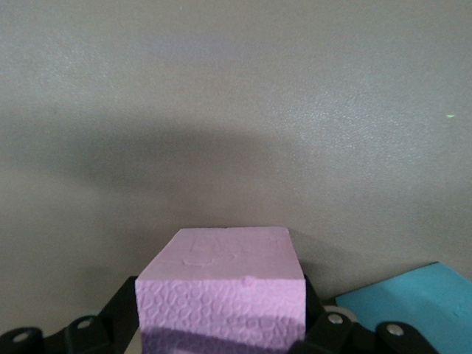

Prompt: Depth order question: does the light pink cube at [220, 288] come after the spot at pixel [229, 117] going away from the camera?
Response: no

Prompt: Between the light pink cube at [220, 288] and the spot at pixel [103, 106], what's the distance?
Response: roughly 116 millimeters

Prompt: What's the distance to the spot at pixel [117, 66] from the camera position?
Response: roughly 150 millimeters

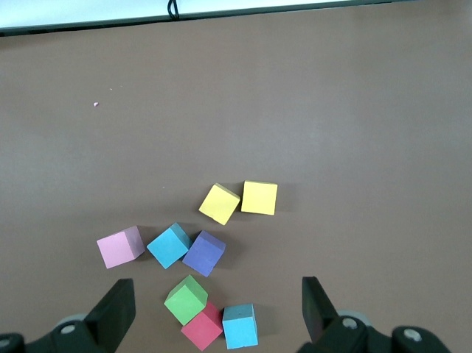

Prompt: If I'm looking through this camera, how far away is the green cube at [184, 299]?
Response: roughly 560 millimeters

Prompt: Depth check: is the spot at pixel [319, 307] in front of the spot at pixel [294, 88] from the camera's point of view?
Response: yes

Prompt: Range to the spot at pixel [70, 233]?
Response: roughly 621 millimeters

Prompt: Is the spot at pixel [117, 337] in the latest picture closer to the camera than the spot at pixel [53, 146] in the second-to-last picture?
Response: yes

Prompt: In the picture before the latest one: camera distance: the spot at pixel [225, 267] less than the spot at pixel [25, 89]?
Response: yes

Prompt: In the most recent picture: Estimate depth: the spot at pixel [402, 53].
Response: roughly 591 millimeters

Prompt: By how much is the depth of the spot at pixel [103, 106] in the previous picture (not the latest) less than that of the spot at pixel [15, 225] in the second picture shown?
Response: 469 millimeters

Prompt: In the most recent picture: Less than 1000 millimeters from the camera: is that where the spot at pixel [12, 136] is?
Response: yes

